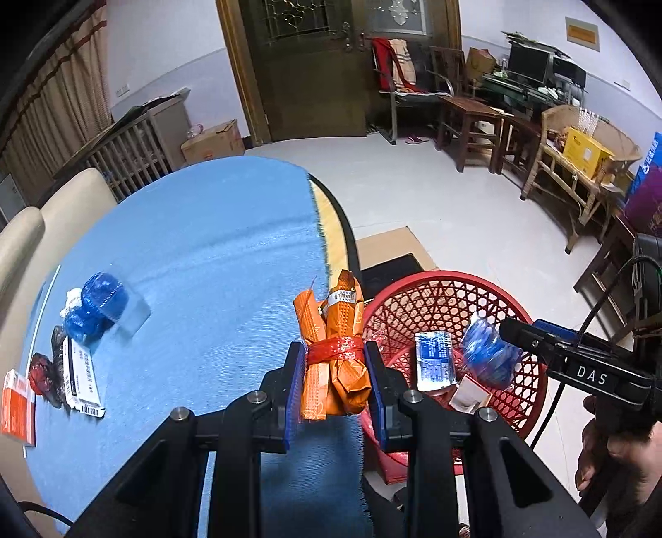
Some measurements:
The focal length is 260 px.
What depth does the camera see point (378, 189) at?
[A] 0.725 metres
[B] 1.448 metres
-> [B] 1.448 metres
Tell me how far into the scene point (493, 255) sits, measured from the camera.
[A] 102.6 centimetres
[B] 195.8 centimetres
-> [A] 102.6 centimetres
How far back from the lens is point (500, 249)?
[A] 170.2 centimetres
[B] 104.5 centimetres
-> [B] 104.5 centimetres
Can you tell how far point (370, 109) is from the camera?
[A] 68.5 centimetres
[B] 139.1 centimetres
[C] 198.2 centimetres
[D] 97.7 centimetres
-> [C] 198.2 centimetres
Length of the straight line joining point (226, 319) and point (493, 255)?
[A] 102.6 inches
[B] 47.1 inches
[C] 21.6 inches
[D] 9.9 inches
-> [B] 47.1 inches
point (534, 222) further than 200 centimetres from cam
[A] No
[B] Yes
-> [A] No
